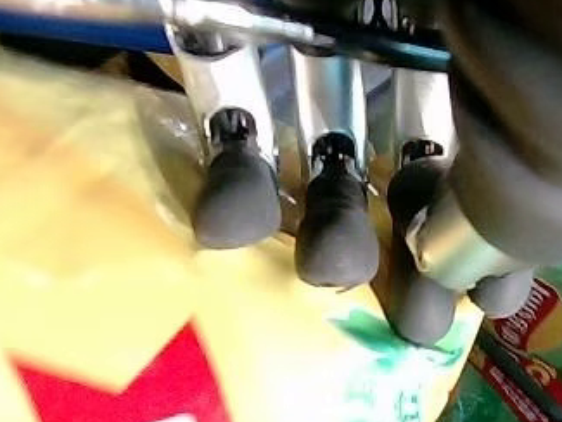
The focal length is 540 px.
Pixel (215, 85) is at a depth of 5 inches.
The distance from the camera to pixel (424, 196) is 5 inches.
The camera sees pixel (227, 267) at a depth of 4 inches.
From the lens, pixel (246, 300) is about 4 inches away.
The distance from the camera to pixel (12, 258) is 4 inches.
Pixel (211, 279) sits 4 inches from the camera.
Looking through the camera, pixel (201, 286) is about 4 inches away.
